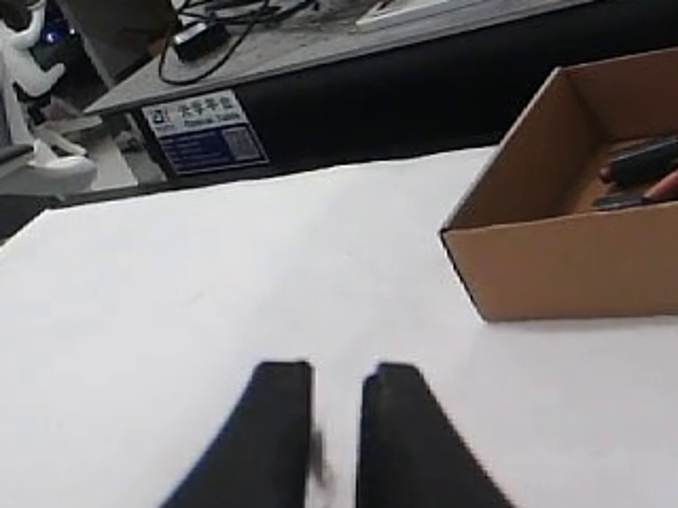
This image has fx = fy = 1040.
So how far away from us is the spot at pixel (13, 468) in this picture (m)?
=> 0.555 m
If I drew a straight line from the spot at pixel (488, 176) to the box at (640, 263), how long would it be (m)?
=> 0.086 m
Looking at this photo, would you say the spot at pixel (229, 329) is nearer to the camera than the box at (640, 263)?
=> no
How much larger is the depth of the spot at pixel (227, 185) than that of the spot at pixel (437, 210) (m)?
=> 0.202 m
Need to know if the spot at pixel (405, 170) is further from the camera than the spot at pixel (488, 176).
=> yes
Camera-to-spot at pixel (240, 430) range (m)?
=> 0.110 m
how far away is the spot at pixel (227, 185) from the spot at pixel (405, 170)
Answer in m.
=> 0.183 m
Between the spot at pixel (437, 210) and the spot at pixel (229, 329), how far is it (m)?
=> 0.133 m
